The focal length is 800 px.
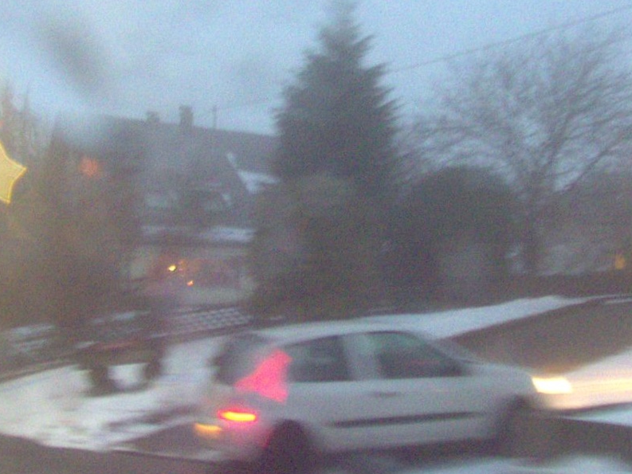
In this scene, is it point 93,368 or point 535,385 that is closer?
point 535,385

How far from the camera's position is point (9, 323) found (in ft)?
49.4

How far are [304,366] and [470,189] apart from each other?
15167 millimetres

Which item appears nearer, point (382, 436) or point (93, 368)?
point (382, 436)

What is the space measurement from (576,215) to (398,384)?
57.9ft

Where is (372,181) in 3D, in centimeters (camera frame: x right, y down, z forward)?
(131, -128, 1964)

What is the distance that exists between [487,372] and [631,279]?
56.2 ft

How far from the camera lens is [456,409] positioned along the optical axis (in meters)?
7.69

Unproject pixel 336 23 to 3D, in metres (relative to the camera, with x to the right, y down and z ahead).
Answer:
(0.03, -0.35, 1.39)

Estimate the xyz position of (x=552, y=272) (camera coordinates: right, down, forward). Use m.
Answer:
(6.64, 1.04, 23.39)

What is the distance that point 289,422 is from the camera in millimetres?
7137

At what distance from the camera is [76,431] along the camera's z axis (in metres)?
9.69

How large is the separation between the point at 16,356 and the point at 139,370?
2547 mm

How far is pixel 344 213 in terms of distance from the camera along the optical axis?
1506cm

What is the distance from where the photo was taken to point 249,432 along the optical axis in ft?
22.6

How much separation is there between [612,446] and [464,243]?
14819 mm

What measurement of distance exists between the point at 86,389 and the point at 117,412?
88.5 inches

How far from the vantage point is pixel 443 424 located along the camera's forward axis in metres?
7.63

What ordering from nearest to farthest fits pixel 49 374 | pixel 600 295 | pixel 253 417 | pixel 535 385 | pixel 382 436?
1. pixel 253 417
2. pixel 382 436
3. pixel 535 385
4. pixel 49 374
5. pixel 600 295

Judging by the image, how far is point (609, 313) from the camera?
66.8 feet

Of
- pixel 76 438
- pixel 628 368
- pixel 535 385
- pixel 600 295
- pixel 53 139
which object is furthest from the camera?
pixel 600 295

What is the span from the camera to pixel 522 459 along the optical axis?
786 cm
